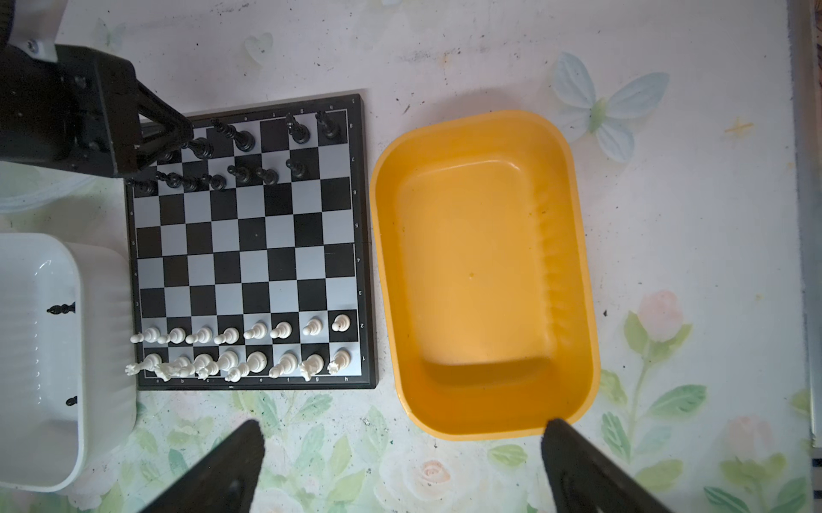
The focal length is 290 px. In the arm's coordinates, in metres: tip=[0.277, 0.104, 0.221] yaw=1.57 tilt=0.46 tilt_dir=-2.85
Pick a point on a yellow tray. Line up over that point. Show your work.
Yellow tray: at (480, 266)
Where the gripper would land: (429, 317)
Error right in the picture ≈ 0.053 m
Error up in the picture ≈ 0.050 m
Picture right, in the arm's axes = (cos(yaw), sin(yaw)) = (cos(1.57), sin(1.57)) = (0.001, 1.000)
Picture up, in the arm's axes = (-sin(yaw), cos(yaw)) = (-1.000, 0.001)
Move = error right * picture right + error up * picture up = 0.053 * (0.001, 1.000) + 0.050 * (-1.000, 0.001) = (-0.050, 0.053) m
Target = tip + move = (0.277, 0.104) + (-0.050, 0.053) = (0.227, 0.157) m
Length of the move = sqrt((-0.050)^2 + 0.053^2) = 0.073 m
Lined up to begin with (within 0.02 m)? 0.073 >= 0.02, so no
